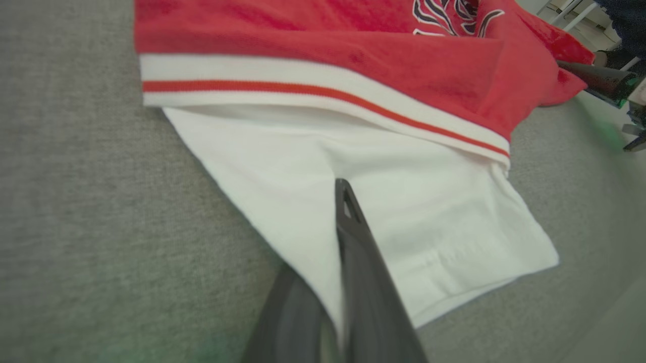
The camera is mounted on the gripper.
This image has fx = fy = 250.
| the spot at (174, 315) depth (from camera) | 6.2 cm |
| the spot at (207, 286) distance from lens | 6.7 cm |
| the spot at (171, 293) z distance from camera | 6.4 cm |
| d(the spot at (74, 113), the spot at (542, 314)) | 19.8 cm |
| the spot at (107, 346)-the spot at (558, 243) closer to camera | The spot at (107, 346) |
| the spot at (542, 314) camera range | 10.7 cm |
